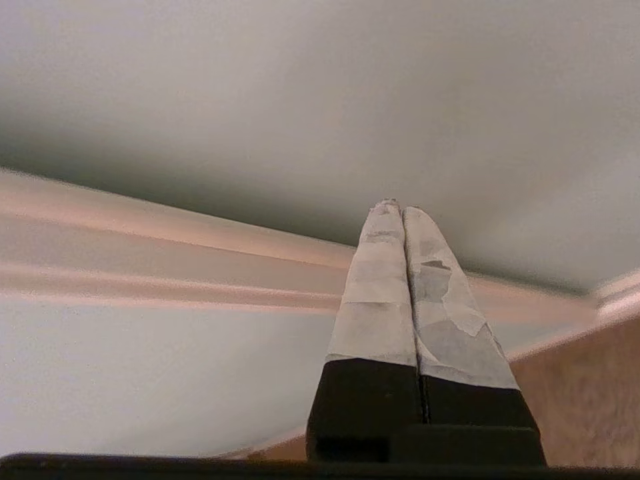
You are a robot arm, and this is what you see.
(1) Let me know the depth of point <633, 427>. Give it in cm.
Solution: The camera is 61.7 cm from point <633, 427>.
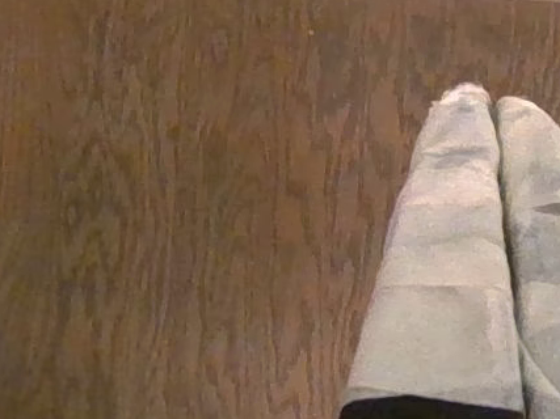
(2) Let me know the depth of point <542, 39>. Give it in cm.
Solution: The camera is 65.9 cm from point <542, 39>.
